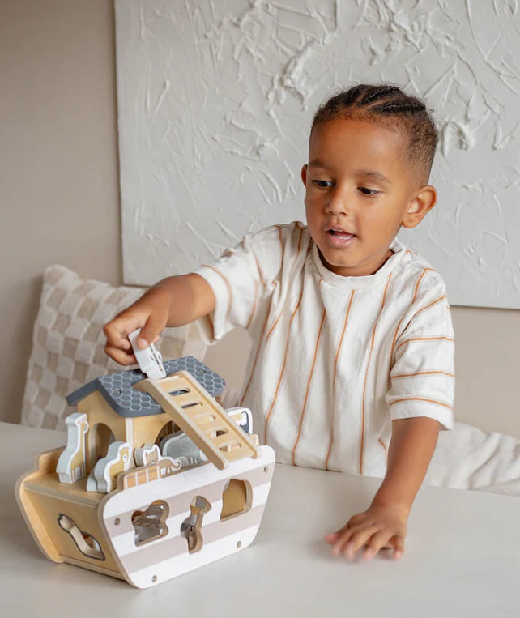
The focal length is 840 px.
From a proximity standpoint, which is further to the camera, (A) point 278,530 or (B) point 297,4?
(B) point 297,4

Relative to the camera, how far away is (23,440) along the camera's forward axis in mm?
1163

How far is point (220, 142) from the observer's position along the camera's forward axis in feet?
6.87

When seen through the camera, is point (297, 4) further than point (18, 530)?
Yes

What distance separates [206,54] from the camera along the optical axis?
6.81 feet

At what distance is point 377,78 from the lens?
1.87 metres

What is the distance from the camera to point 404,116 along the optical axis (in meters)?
1.11

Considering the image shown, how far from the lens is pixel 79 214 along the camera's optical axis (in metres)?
2.35

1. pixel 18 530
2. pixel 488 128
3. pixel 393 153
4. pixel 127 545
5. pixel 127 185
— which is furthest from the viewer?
pixel 127 185

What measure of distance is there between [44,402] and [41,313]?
0.80 ft

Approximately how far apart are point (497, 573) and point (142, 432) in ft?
1.17

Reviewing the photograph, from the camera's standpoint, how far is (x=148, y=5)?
212 centimetres

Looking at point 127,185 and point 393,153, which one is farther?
point 127,185

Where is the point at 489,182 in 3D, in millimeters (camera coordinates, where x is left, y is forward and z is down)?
(-499, 1821, -274)

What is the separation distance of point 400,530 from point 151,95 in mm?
1584

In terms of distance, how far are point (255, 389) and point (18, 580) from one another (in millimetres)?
577

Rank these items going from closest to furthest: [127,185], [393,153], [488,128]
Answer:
1. [393,153]
2. [488,128]
3. [127,185]

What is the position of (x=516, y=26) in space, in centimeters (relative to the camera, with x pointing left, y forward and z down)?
(-53, 173, -58)

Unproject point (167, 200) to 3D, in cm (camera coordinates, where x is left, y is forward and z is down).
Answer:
(24, 219, -28)

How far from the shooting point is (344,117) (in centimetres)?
109

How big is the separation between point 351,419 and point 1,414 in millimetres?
1698

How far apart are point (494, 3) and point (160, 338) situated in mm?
1048

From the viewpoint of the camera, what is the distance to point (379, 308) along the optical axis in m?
1.20
